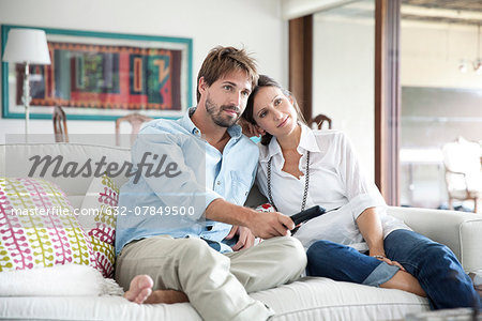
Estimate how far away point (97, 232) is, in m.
2.160
